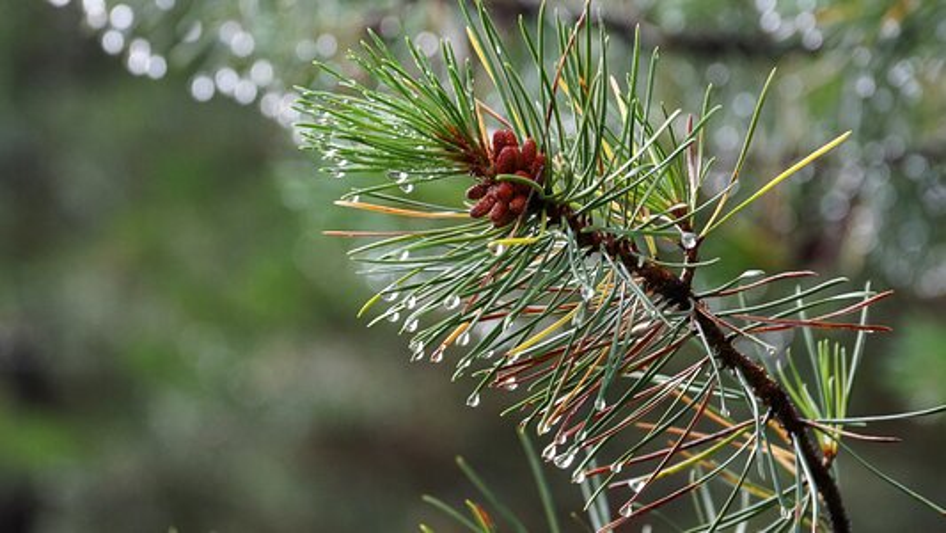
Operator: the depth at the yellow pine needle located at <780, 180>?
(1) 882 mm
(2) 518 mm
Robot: (2) 518 mm
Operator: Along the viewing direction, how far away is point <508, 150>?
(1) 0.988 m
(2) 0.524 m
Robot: (2) 0.524 m
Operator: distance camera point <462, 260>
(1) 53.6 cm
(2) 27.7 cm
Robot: (1) 53.6 cm
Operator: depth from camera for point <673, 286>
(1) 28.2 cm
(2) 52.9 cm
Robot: (2) 52.9 cm
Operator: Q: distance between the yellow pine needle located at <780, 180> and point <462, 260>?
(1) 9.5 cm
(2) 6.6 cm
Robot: (1) 9.5 cm
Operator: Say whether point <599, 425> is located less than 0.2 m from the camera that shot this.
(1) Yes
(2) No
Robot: (2) No
